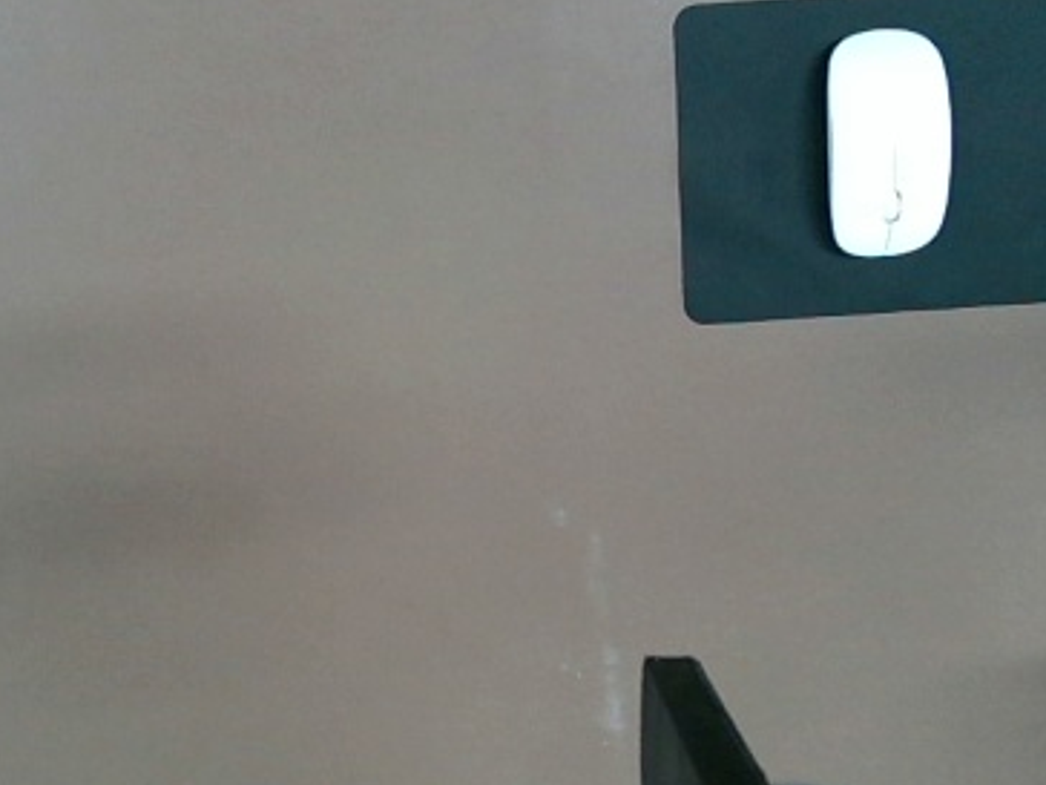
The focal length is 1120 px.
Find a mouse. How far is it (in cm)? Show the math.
Location: (889, 142)
Edge pixels: (889, 30), (889, 254)
Size in pixels = 254 - 30 = 224 px
Physical size ≈ 11.0 cm
Distance from the camera = focal length * physical size / size in pixels = 1120 * 11.0 / 224 = 55.0 cm
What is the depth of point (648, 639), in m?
0.608
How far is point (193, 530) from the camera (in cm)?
60.6
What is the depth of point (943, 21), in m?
0.551
